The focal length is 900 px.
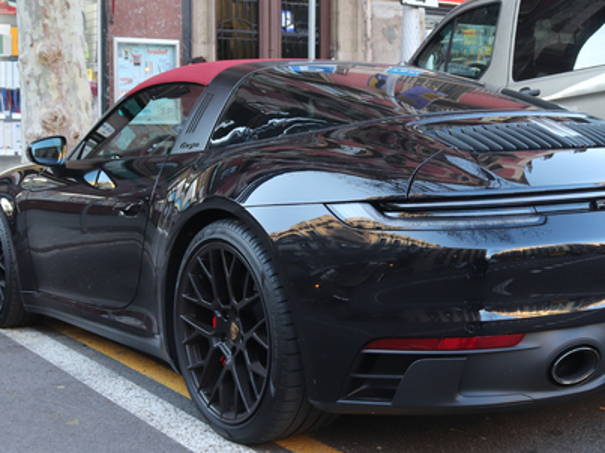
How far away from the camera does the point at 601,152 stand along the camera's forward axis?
290 centimetres

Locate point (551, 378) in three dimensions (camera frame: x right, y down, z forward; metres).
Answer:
(0.71, 0.43, 2.55)

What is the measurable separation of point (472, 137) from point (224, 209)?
0.85 m

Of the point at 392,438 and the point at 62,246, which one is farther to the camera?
the point at 62,246

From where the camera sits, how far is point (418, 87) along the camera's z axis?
11.4 feet

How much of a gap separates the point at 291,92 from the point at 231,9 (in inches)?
439

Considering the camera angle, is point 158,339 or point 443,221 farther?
point 158,339

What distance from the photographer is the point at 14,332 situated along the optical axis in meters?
4.93

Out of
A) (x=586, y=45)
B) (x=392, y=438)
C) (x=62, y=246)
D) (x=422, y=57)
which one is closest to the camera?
(x=392, y=438)

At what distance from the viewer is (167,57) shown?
1330 cm

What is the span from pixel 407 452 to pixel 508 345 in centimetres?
66

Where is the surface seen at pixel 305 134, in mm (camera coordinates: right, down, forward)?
(11, -320, 3131)

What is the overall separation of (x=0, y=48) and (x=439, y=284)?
10.7 meters

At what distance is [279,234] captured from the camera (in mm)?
2783

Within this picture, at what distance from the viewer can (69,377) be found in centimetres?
403

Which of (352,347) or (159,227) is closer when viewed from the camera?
(352,347)

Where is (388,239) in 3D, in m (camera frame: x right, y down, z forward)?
(0.24, 0.04, 2.56)

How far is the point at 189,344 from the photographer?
330cm

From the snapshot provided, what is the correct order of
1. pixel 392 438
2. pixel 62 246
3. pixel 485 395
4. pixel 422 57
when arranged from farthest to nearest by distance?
pixel 422 57
pixel 62 246
pixel 392 438
pixel 485 395

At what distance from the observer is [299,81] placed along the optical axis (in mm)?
3502

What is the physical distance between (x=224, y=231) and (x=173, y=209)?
1.28ft

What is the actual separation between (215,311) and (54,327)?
85.4 inches

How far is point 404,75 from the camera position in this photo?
12.1 ft
